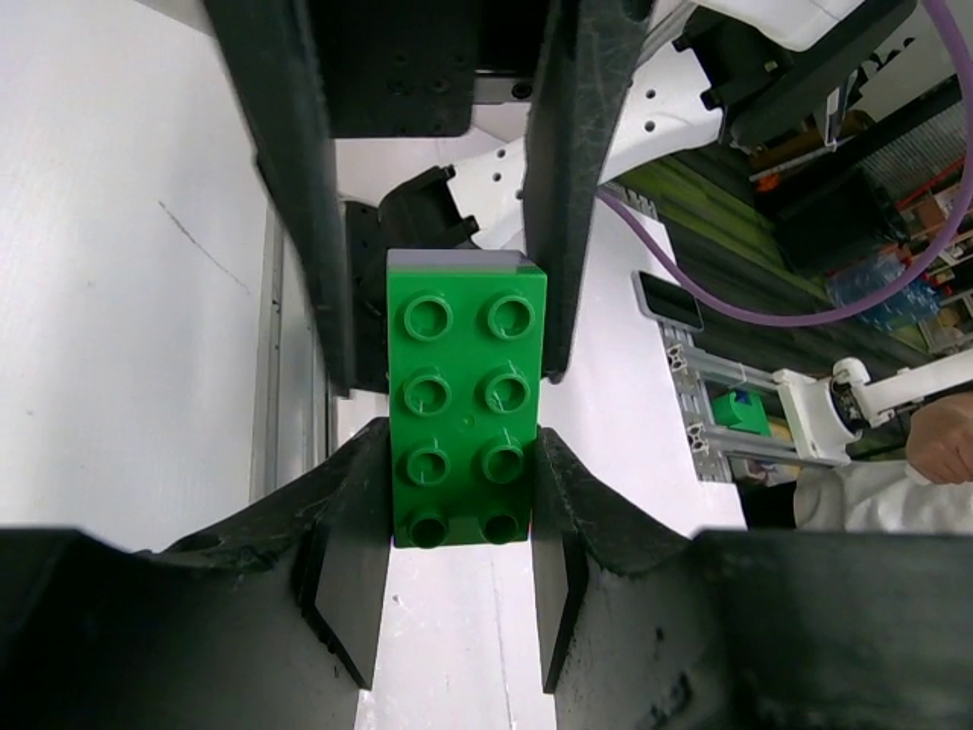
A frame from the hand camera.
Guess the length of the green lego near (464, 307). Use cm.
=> 6.7
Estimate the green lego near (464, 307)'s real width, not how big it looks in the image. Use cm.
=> 3.2
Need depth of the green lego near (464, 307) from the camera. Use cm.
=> 12.2
